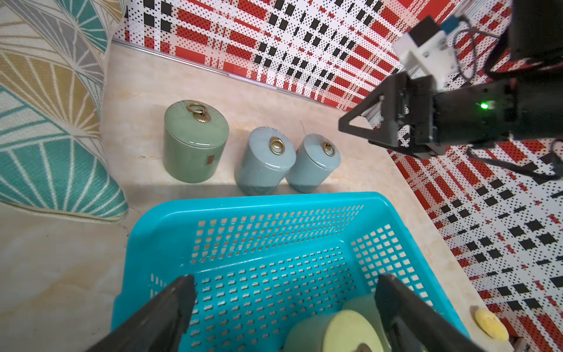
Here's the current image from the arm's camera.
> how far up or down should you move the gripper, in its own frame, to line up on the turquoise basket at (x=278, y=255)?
Down by 15.5 cm
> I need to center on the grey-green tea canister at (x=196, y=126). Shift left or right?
Left
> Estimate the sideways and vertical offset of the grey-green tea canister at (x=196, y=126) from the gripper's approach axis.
Left by 11.2 cm, up by 2.4 cm
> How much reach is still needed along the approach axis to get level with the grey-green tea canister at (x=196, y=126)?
~18.9 cm
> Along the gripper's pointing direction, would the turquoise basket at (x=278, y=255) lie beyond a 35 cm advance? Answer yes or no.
No
